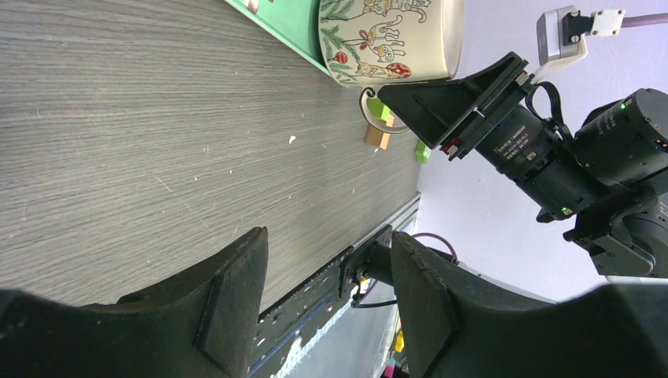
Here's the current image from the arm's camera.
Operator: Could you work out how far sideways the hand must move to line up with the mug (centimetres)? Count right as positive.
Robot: 5.0
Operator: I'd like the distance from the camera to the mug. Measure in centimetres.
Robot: 28.2
